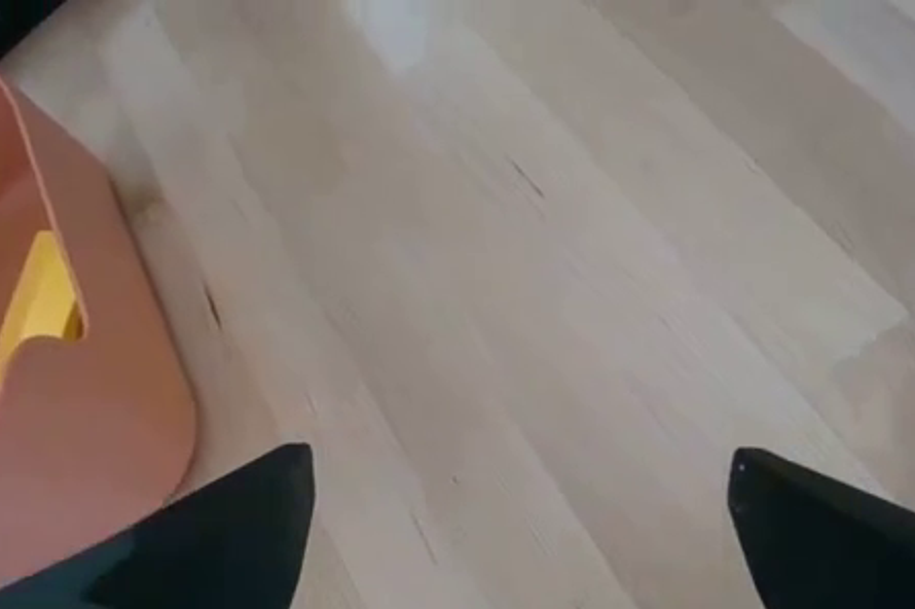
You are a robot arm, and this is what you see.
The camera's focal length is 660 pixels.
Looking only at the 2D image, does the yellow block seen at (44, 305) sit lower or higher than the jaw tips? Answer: higher
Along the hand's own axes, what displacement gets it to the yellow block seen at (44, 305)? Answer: 0.217 m to the left, 0.032 m down, 0.222 m forward
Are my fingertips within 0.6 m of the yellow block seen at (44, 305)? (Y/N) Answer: Y
